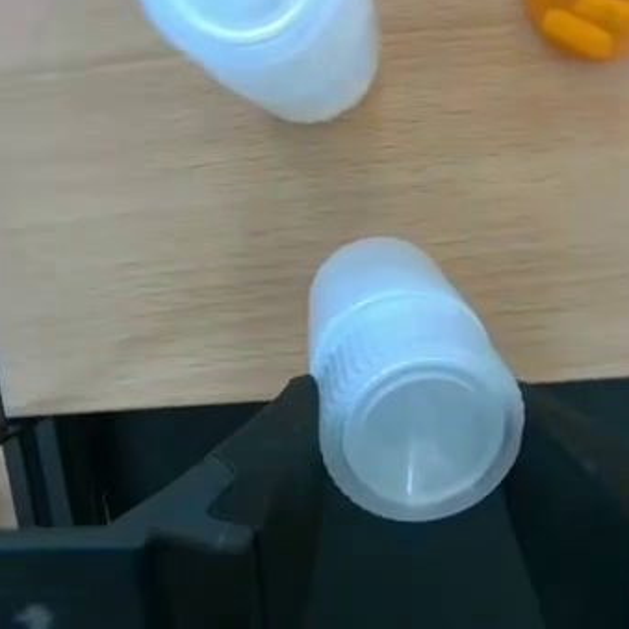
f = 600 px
Query: Does a 1.2 centimeters opening suffice to grasp the white cap at pixel column 420, row 396 across its width?
Result: nope
Query: What is the Euclidean distance between the white bottle at pixel column 268, row 19 and the white cap at pixel column 420, row 396? Round it. Reply in plain English.
Result: It's about 6 centimeters.
Query: Report the depth value at the white bottle at pixel column 268, row 19. Round it. Reply in plain English.
Result: I'd estimate 8 centimeters.
